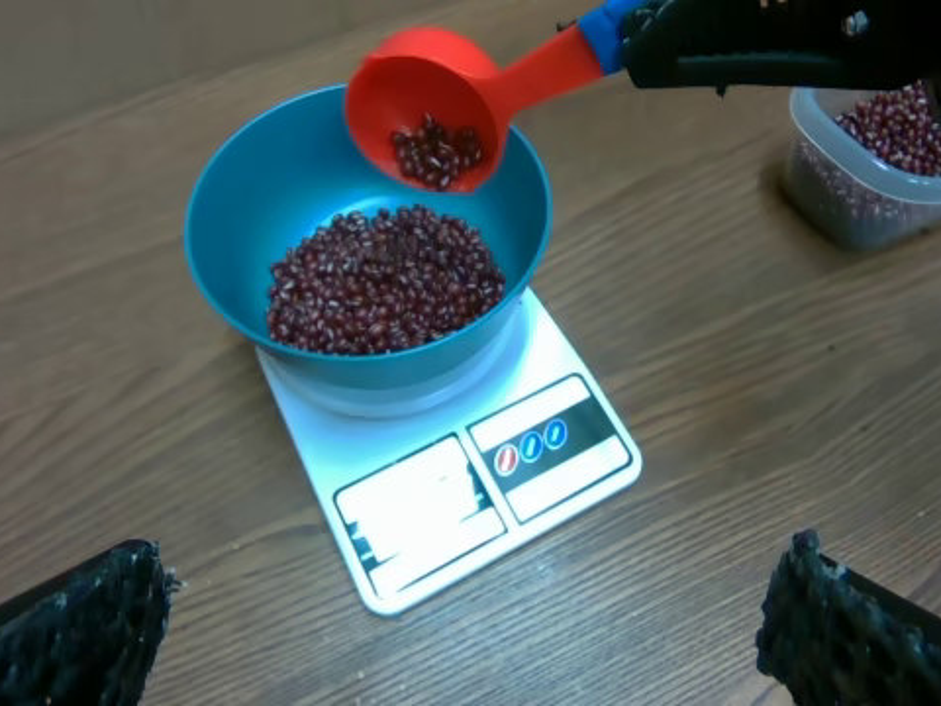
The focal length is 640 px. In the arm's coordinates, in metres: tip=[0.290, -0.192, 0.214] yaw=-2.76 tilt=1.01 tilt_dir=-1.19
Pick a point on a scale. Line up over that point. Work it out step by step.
Scale: pixel (493, 471)
Going straight down, the gripper lands at: (472, 691)
Error right in the image ≈ 0.009 m
Error up in the image ≈ 0.095 m
Image right, in the arm's axes = (cos(yaw), sin(yaw)) = (cos(-2.76), sin(-2.76)) = (-0.928, -0.372)
Image up, in the arm's axes = (-sin(yaw), cos(yaw)) = (0.372, -0.928)
Move = error right × image right + error up × image up = 0.009 × (-0.928, -0.372) + 0.095 × (0.372, -0.928) = (0.027, -0.092) m
Goal = tip + move = (0.290, -0.192) + (0.027, -0.092) = (0.317, -0.284) m
Distance to move = √(0.027² + (-0.092)²) = 0.096 m
Lined up to begin with (within 0.02 m)? 0.096 ≥ 0.02, so no
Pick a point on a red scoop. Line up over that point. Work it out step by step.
Red scoop: pixel (387, 79)
Going straight down, the gripper lands at: (472, 691)
Error right in the image ≈ -0.034 m
Error up in the image ≈ 0.192 m
Image right, in the arm's axes = (cos(yaw), sin(yaw)) = (cos(-2.76), sin(-2.76)) = (-0.928, -0.372)
Image up, in the arm's axes = (-sin(yaw), cos(yaw)) = (0.372, -0.928)
Move = error right × image right + error up × image up = -0.034 × (-0.928, -0.372) + 0.192 × (0.372, -0.928) = (0.103, -0.166) m
Goal = tip + move = (0.290, -0.192) + (0.103, -0.166) = (0.393, -0.358) m
Distance to move = √(0.103² + (-0.166)²) = 0.195 m
Lined up to begin with (within 0.02 m)? 0.195 ≥ 0.02, so no
